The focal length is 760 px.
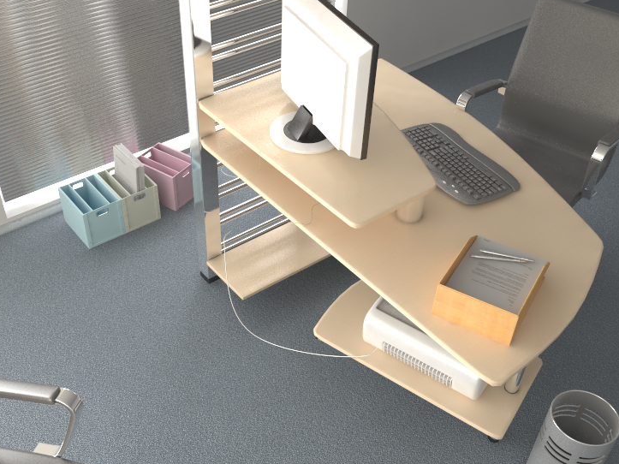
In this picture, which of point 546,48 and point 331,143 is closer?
point 331,143

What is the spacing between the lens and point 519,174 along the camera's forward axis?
8.71 feet

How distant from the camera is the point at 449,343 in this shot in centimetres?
204

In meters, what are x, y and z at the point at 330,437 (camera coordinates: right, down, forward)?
(0.07, 0.73, 2.65)

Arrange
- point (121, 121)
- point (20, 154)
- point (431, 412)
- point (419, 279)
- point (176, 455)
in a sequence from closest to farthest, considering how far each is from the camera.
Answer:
point (419, 279)
point (176, 455)
point (431, 412)
point (20, 154)
point (121, 121)

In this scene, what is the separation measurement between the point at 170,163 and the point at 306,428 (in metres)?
1.55

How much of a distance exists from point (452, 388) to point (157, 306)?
1.28 metres

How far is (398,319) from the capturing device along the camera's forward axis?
99.3 inches

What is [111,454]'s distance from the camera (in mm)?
2561

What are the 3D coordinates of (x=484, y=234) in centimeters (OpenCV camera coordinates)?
(54, 1, 240)

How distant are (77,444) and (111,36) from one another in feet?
5.85

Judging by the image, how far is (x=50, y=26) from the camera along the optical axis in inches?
124

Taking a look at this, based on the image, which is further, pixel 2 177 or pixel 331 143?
pixel 2 177

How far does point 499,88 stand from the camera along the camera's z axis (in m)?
3.27

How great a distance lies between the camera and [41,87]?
3.27 metres

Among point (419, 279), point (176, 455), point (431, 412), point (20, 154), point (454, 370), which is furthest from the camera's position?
point (20, 154)

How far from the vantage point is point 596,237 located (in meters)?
2.41

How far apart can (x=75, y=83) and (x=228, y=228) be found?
931 millimetres

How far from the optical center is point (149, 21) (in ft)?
11.3

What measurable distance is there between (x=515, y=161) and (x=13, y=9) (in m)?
2.03

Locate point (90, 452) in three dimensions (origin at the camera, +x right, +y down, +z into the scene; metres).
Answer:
(-0.76, 0.76, 2.56)

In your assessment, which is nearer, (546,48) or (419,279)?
(419,279)

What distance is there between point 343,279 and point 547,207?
40.4 inches
